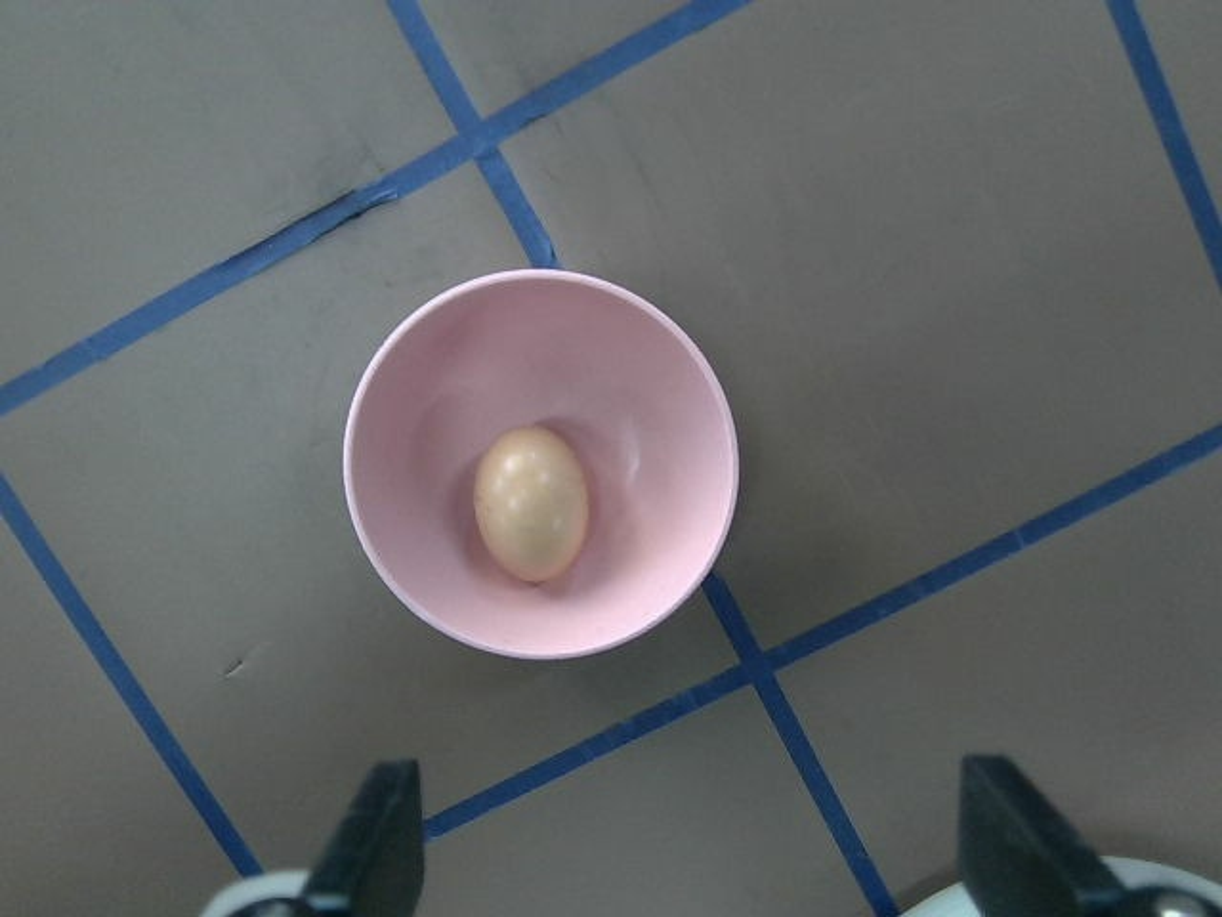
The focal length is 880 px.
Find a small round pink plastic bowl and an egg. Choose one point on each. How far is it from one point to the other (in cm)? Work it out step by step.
Small round pink plastic bowl: at (566, 352), depth ≈ 33.8 cm
Egg: at (531, 495), depth ≈ 32.2 cm
Gap across the image ≈ 5.5 cm
Depth gap = 33.8 - 32.2 = 1.6 cm
Total distance = √(gap across the image² + depth gap²) = √(5.5² + 1.6²) = 5.7 cm
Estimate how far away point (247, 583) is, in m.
0.364
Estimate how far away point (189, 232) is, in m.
0.341
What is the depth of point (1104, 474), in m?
0.362
